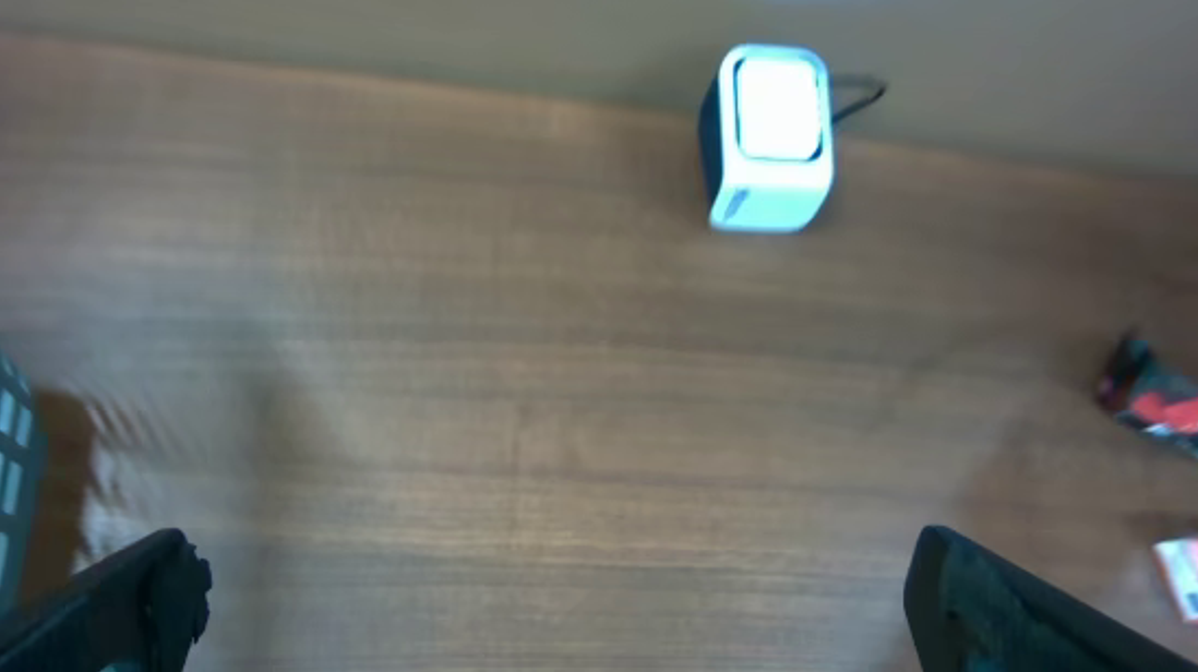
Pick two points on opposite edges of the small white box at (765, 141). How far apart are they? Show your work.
Real size ~ 14.1 cm
Edge pixels: (765, 46), (765, 230)
Apparent size = 230 - 46 = 184 px
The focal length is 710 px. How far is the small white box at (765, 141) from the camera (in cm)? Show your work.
Distance = focal length * real size / apparent size = 710 * 14.1 / 184 = 54.4 cm
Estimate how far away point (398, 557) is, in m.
0.427
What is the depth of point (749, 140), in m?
0.533
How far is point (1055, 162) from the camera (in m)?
0.678
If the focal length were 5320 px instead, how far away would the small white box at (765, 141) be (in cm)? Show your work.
Distance = focal length * real size / apparent size = 5320 * 14.1 / 184 = 407.7 cm
